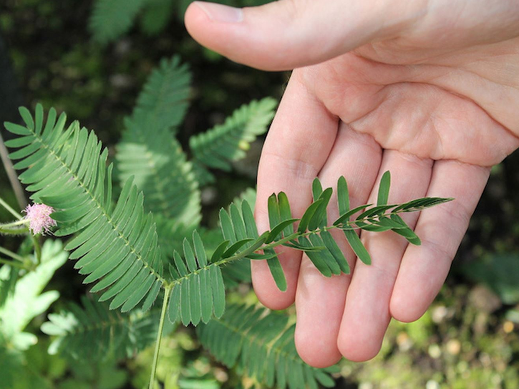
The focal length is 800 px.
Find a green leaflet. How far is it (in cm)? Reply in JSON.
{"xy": [89, 207], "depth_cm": 25.5}
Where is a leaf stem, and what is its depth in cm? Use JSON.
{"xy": [284, 240], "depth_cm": 26.0}
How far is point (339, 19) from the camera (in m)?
0.24
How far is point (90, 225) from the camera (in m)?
0.26
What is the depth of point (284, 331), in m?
0.31
